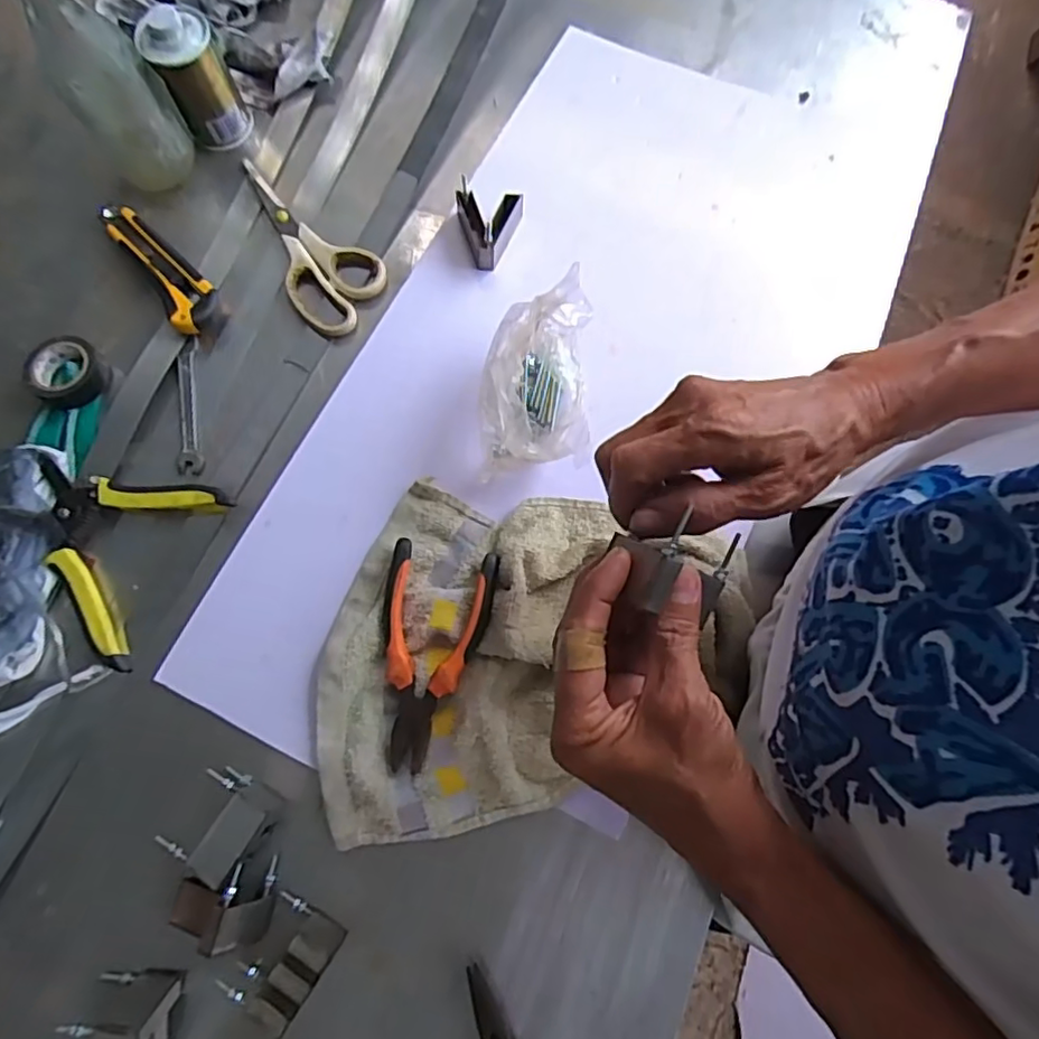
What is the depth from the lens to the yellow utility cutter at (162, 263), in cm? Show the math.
Edges: (110, 205), (201, 336)
True size across the line of sight ~ 12.8 cm
Size in pixels = sqrt((201 - 110)**2 + (336 - 205)**2) = 160 px
Focal length ~ 660 px
Distance = focal length * true size / size in pixels = 660 * 12.8 / 160 = 52.8 cm
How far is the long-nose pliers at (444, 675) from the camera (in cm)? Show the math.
Edges: (495, 552), (391, 772)
True size across the line of sight ~ 16.7 cm
Size in pixels = sqrt((495 - 391)**2 + (772 - 552)**2) = 243 px
Distance = focal length * true size / size in pixels = 660 * 16.7 / 243 = 45.4 cm
